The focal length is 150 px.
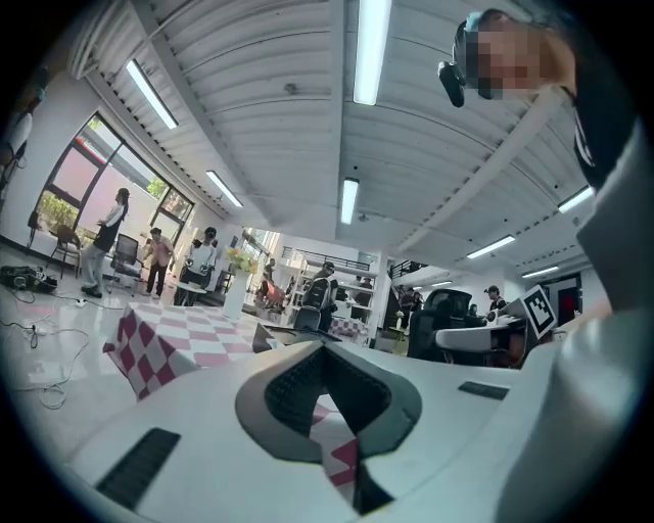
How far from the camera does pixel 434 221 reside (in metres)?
2.63

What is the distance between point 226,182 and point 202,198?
121.0 cm

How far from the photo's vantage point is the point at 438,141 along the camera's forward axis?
1345 mm

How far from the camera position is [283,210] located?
3.86 meters

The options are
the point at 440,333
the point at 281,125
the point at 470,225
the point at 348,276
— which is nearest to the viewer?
the point at 440,333

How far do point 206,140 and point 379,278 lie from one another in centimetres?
459.5

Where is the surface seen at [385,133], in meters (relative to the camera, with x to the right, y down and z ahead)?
(0.685, -1.547, 1.490)

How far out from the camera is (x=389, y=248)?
4.21 m

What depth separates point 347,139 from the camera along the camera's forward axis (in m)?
1.70

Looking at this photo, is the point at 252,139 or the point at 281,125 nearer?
the point at 281,125

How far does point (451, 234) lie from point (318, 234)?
11.036 ft

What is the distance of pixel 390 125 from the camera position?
4.492 ft

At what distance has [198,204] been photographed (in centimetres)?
342.4

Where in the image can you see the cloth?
(165, 342)

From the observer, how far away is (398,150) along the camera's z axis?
5.486 feet

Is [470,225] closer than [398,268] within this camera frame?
Yes

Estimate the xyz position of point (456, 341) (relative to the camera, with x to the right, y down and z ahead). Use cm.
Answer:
(16.4, 10.4, 15.3)

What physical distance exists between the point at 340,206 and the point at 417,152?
1.78 meters
